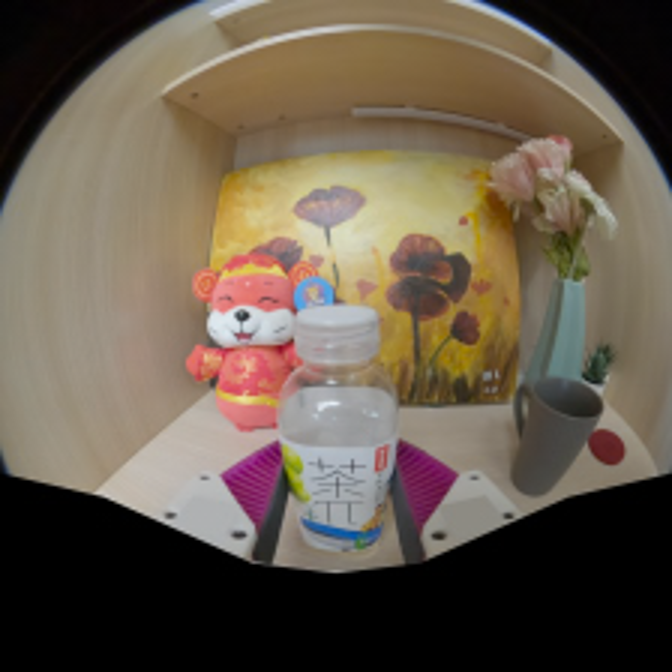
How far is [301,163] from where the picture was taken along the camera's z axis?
1.204ft

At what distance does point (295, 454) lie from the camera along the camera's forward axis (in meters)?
0.114

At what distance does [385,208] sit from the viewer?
34.6cm

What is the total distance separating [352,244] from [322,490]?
320mm

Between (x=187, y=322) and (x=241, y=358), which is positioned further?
(x=187, y=322)

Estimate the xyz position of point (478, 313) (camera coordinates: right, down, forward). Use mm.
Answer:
(200, -30, 331)

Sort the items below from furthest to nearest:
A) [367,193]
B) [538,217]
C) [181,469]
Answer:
[367,193], [538,217], [181,469]

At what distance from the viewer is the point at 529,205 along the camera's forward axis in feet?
0.869

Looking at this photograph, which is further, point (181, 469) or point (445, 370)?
point (445, 370)

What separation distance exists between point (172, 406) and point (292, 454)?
31.2 cm

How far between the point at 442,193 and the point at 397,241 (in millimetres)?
111

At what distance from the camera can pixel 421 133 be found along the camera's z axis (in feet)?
1.137

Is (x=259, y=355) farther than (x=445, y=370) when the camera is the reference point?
No

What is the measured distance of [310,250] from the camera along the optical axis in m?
0.368

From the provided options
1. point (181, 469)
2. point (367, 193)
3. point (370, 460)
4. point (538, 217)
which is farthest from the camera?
point (367, 193)

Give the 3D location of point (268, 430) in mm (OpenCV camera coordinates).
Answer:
(-90, 126, 322)

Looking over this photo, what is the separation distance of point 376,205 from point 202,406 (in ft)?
1.352

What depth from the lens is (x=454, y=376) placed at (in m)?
0.343

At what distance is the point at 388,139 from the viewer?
14.23 inches

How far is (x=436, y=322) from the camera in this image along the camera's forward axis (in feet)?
1.124

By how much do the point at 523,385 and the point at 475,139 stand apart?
436 millimetres

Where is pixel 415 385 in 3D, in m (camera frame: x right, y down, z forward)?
(0.110, 0.071, 0.352)

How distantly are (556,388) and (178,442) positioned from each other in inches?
17.80
